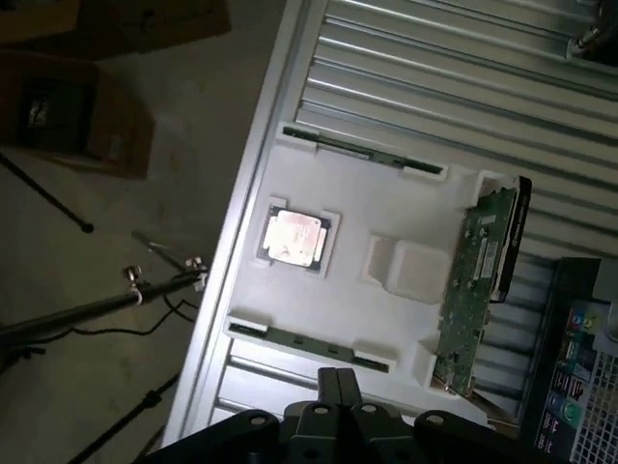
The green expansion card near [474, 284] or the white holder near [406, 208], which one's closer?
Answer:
the green expansion card
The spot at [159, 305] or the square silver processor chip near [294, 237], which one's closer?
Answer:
the square silver processor chip near [294, 237]
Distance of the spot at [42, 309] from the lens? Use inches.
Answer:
47.6 inches
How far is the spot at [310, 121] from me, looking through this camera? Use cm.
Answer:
34.2 centimetres
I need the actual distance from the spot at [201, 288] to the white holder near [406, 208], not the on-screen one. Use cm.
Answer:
58.9 centimetres
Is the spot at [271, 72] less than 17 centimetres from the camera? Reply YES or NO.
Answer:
NO
